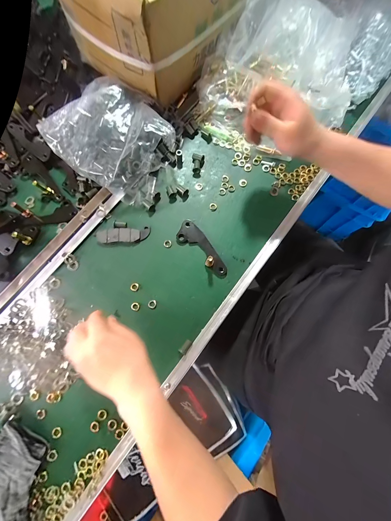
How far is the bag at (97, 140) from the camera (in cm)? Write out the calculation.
Endpoints: (53, 112), (150, 199)
True size ~ 22.3 cm
Size in pixels = sqrt((150 - 53)**2 + (199 - 112)**2) = 130 px
Focal length ~ 210 px
Depth = focal length * true size / size in pixels = 210 * 22.3 / 130 = 36.0 cm
